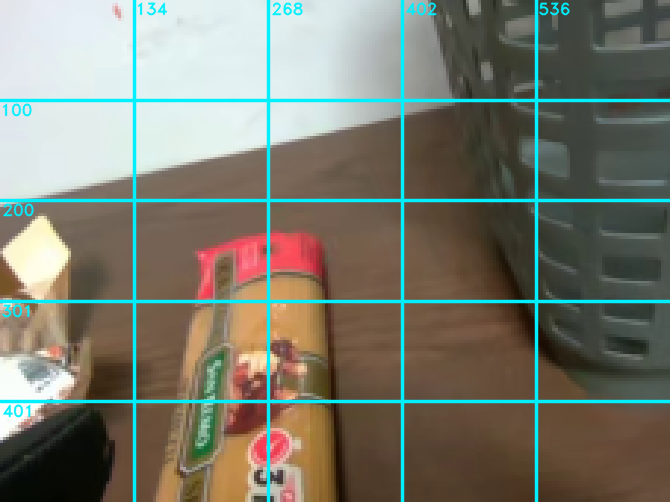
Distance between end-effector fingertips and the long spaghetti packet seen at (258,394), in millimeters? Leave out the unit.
192

